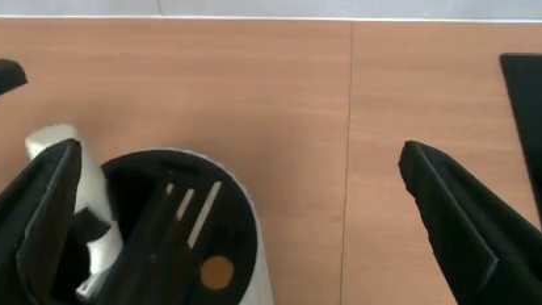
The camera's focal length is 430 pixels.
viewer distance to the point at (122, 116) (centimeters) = 61
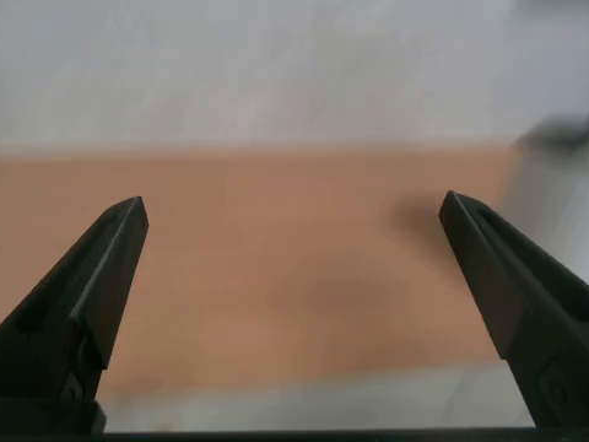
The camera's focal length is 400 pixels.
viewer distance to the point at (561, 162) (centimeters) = 41
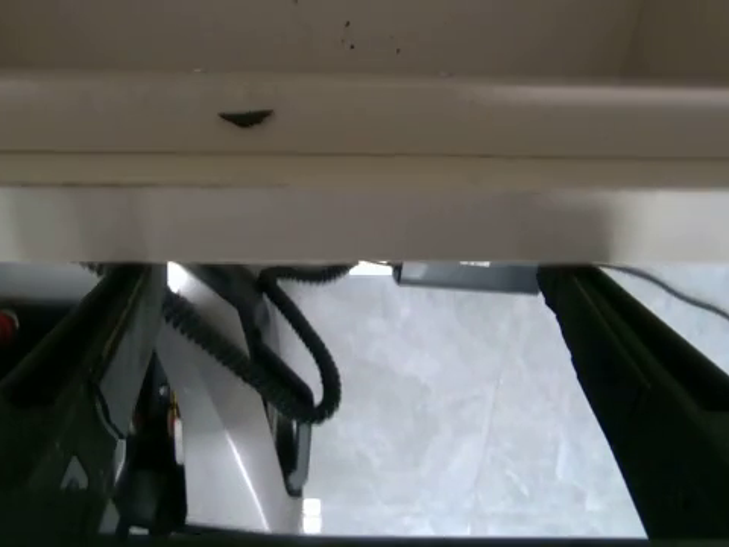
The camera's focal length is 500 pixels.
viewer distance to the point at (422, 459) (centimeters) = 86
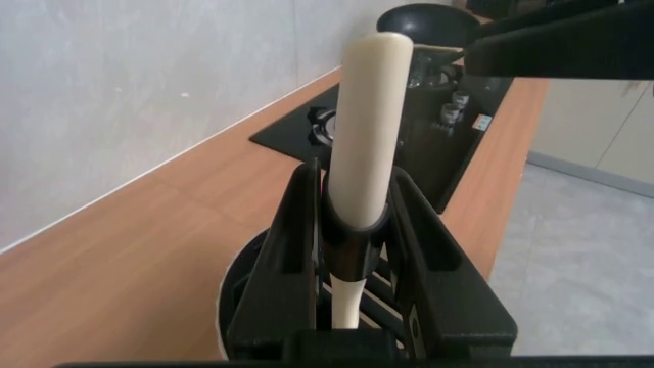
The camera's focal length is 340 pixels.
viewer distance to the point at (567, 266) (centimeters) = 137
